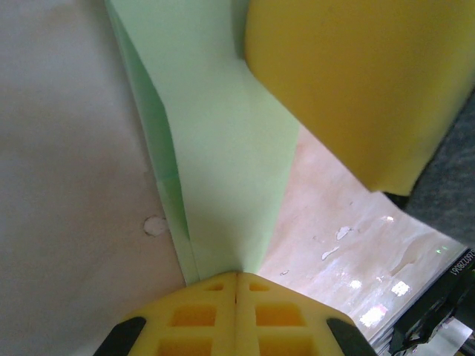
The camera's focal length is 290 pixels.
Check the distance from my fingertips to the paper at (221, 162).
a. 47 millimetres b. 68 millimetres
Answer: a.
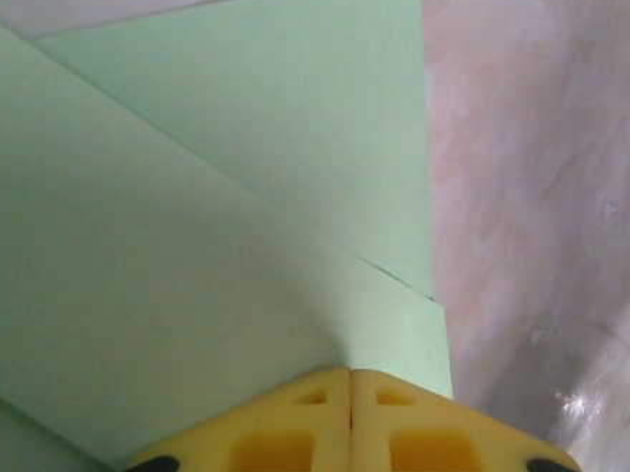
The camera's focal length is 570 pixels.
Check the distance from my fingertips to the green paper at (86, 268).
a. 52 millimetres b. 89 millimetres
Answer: a.
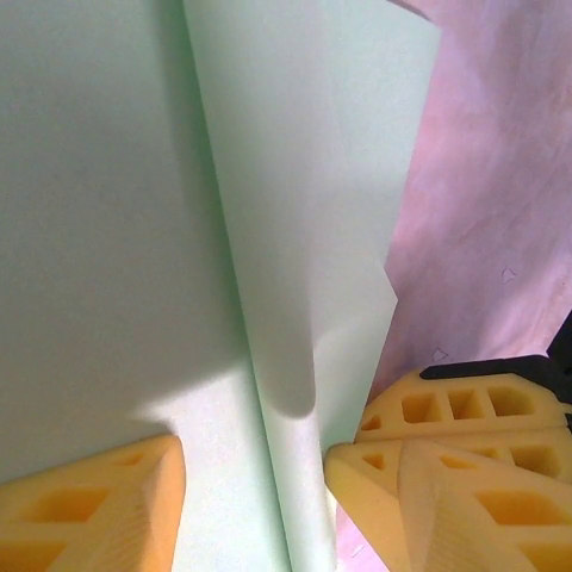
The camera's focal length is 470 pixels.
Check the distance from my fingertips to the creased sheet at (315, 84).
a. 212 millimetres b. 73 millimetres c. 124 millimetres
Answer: b.
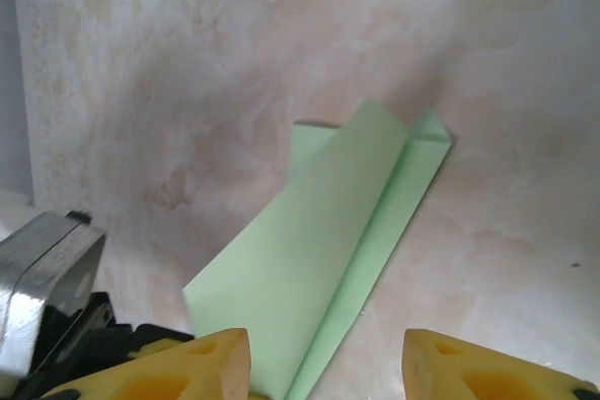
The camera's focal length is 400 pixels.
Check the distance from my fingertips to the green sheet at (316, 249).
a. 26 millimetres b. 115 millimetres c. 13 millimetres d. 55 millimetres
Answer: d.
